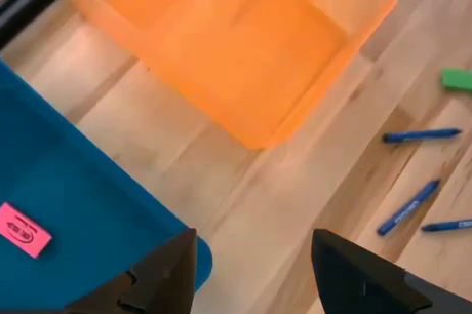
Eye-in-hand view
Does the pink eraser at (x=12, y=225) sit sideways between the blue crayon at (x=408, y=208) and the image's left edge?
yes
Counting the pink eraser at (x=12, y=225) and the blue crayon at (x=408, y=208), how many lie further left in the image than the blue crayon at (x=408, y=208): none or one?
one
